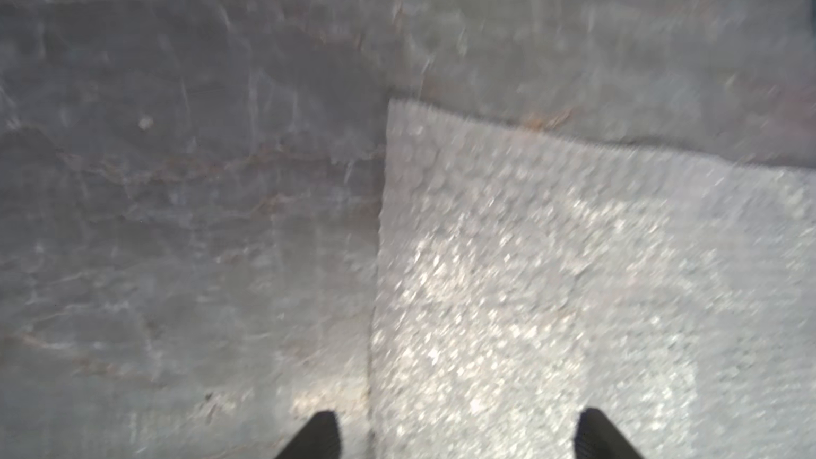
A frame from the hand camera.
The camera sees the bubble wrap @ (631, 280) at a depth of 22.5 cm.
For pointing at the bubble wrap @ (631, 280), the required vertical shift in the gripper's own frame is down.
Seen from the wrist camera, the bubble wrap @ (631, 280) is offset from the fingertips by 11.5 cm to the right.
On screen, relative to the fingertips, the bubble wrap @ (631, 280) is higher.
